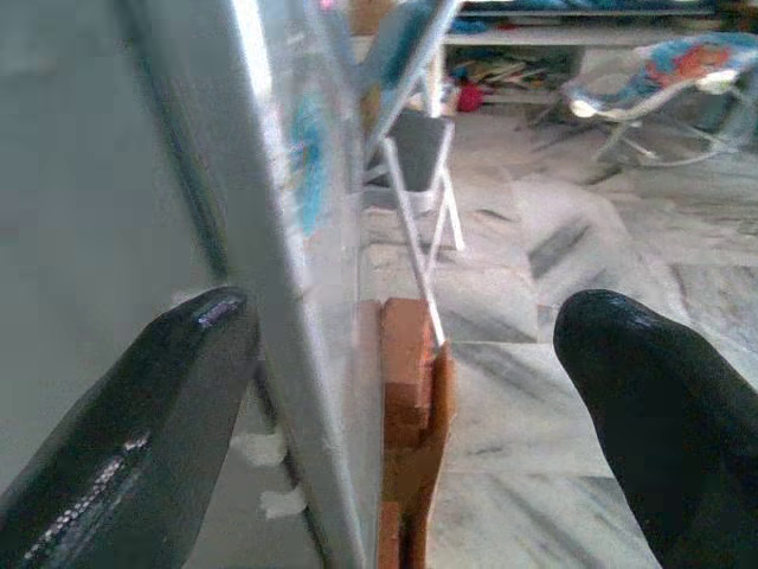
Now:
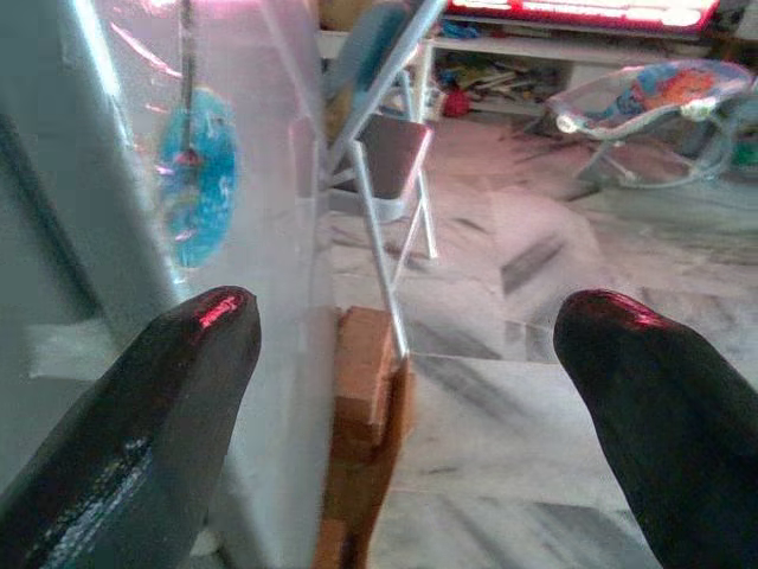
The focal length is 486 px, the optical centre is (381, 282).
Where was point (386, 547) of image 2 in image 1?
[442, 525]
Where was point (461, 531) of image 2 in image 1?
[512, 507]
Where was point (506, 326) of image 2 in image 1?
[538, 310]
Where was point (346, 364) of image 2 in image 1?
[389, 353]
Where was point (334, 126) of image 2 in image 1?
[366, 125]
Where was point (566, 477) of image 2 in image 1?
hidden
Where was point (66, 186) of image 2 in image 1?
[224, 167]
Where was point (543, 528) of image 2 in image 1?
[592, 500]
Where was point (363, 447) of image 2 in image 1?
[411, 431]
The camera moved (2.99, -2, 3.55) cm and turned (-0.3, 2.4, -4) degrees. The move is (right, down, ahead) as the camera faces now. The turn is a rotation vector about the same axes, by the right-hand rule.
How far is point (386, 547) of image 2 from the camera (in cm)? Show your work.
Match in image 1: (442, 525)
Lens distortion: small
Corrected for the turn = (442, 525) rotated by (0.3, -2.4, 4) degrees = (404, 524)
Shift in y = 524 - 547 = -23 px
Pixels from centre = 524 - 282 = 242 px
Depth = (focal length · move down - pixels from centre · move ahead) / shift = (486 · (-2) - 242 · 3.55) / (-23) = (-972 - 859.1) / (-23) = -1831.1 / (-23) = 79.6 cm
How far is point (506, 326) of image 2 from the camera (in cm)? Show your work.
Match in image 1: (538, 310)
Lens distortion: small
Corrected for the turn = (538, 310) rotated by (0.3, -2.4, 4) degrees = (514, 317)
Shift in y = 317 - 326 = -9 px, too small to triangulate
Depth ≈ 118.1 cm
